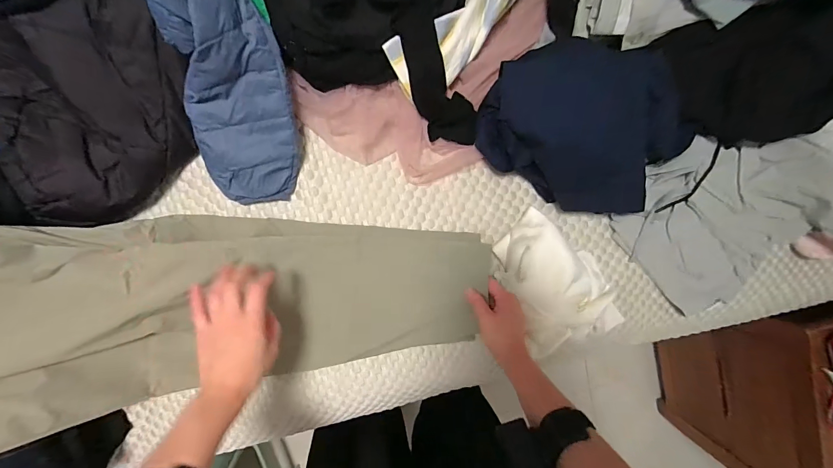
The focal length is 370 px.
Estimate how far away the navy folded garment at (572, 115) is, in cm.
52.9
